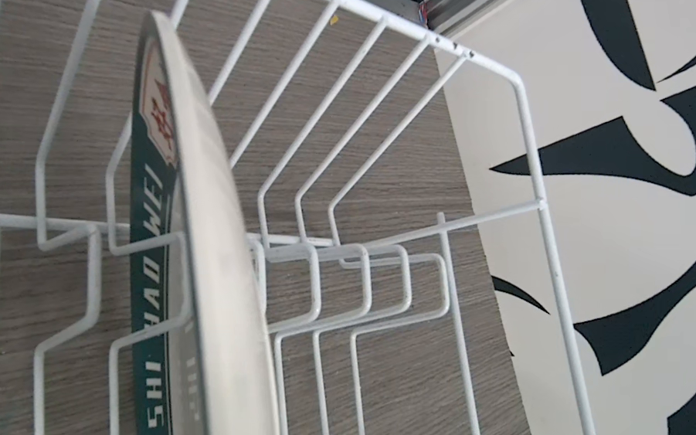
Between point column 497, row 341 and point column 521, row 326, the nearer to the camera turns out to be point column 497, row 341.
The estimated depth of point column 565, row 114 from the camera is 0.47 meters.
In this image, the depth of point column 479, row 44 is roughly 0.53 meters.
Relative to the camera, point column 675, row 362 sits at a depth of 0.42 meters.
